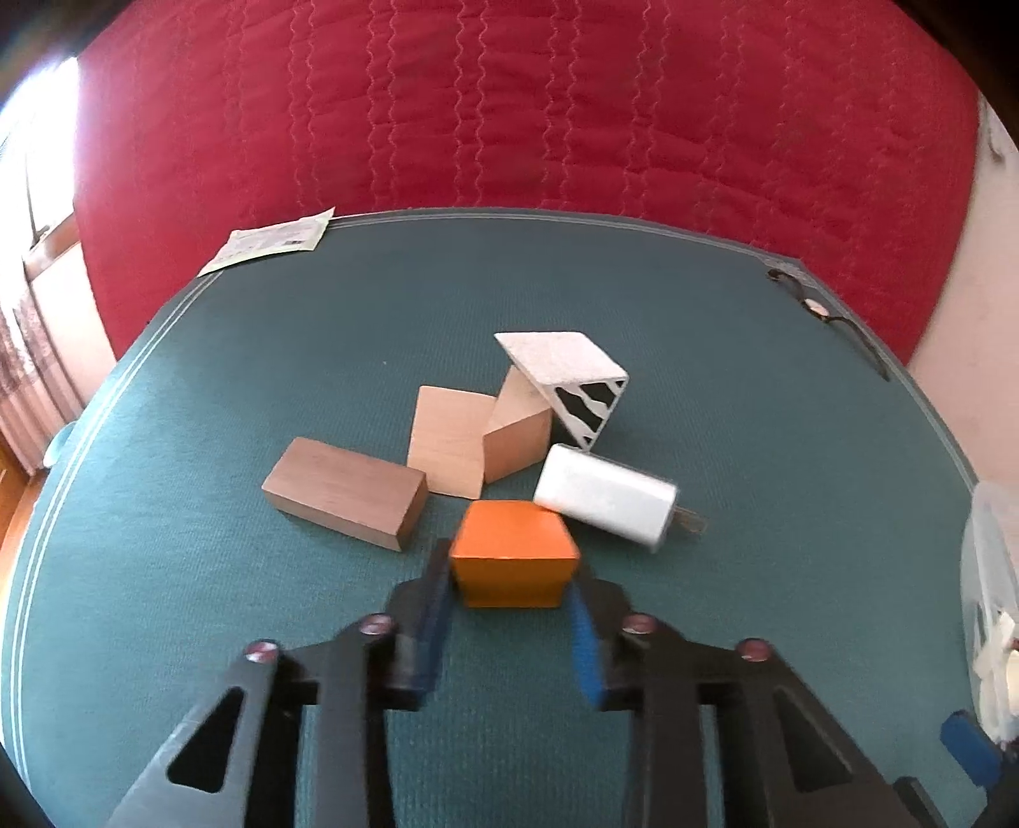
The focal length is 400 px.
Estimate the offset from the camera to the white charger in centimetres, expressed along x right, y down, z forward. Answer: [2.8, 1.5, 11.8]
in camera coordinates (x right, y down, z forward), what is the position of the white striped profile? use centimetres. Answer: [1.7, -2.0, 12.2]
